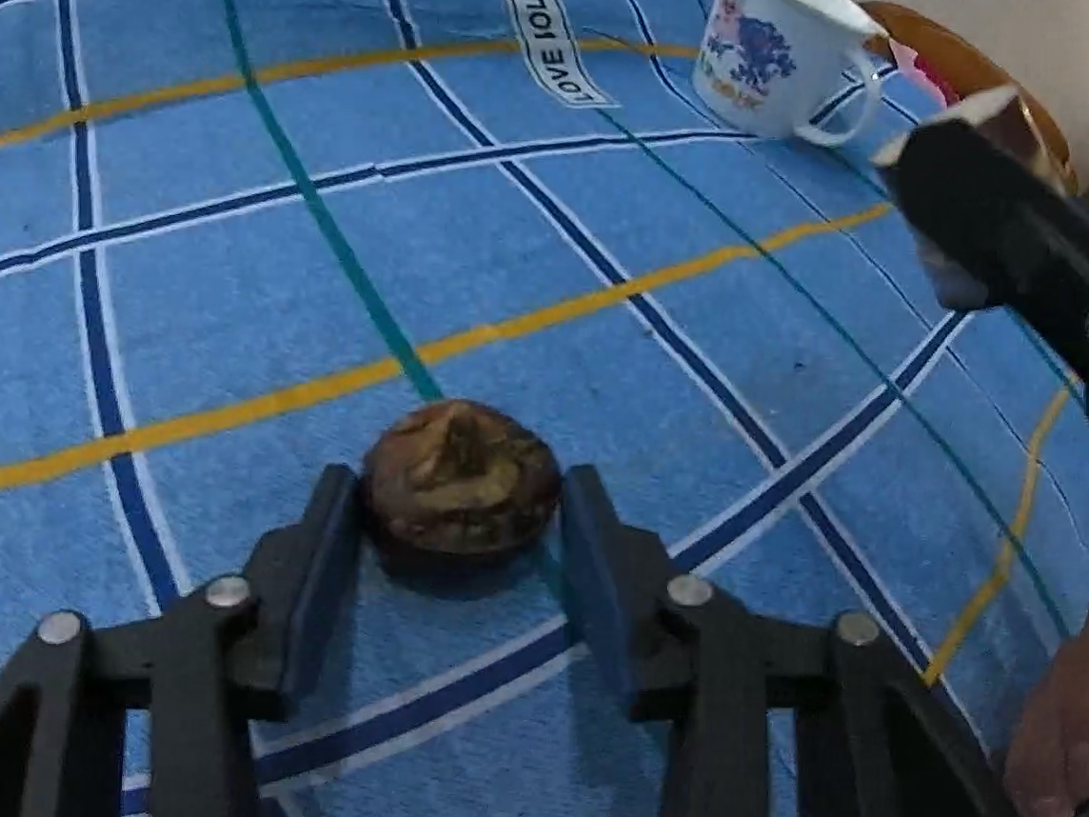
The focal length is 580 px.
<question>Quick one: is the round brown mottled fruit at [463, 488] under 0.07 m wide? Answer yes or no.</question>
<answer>Yes.</answer>
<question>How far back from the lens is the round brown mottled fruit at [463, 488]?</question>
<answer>0.107 m.</answer>
